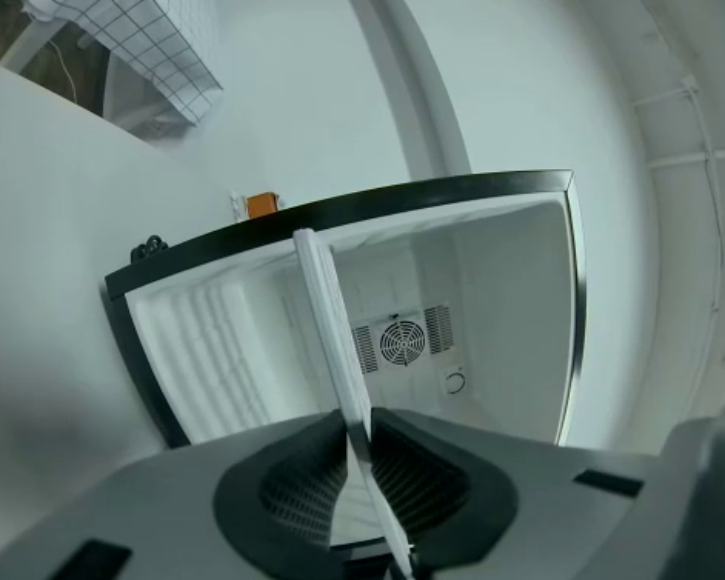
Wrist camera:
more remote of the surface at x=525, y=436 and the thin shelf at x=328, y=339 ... surface at x=525, y=436
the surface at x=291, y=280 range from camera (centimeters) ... 37.0
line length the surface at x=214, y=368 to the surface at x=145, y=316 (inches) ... 4.0
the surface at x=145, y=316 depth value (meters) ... 0.149
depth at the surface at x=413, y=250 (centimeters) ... 39.0
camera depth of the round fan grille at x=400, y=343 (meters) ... 0.407
